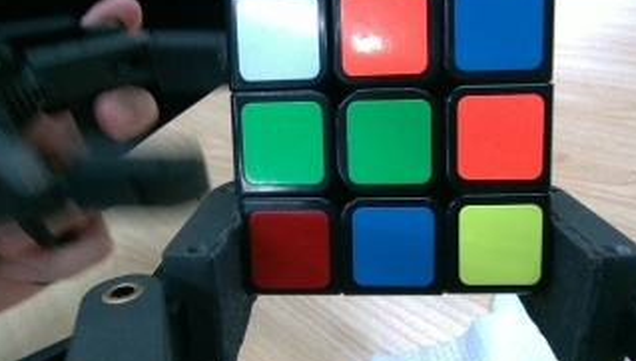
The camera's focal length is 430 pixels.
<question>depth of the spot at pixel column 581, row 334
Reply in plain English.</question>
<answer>Roughly 69 mm.</answer>
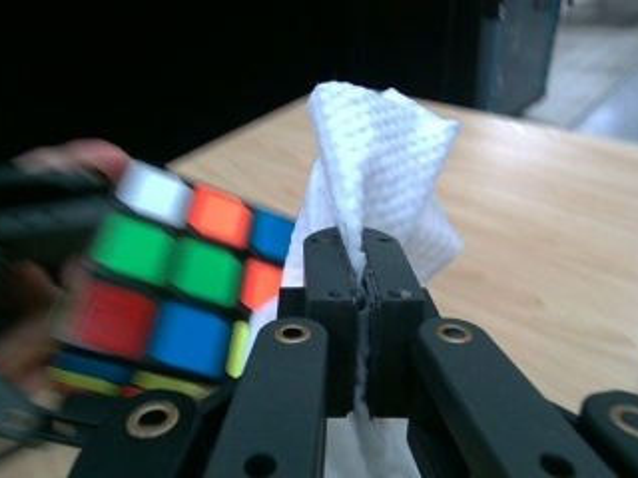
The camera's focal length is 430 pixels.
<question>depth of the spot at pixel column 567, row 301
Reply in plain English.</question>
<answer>Roughly 280 mm.</answer>
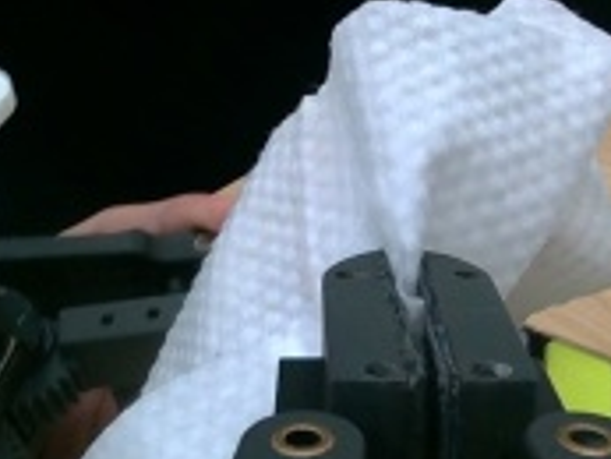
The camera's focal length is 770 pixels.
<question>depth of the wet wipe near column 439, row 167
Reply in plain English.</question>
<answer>Roughly 107 mm.</answer>
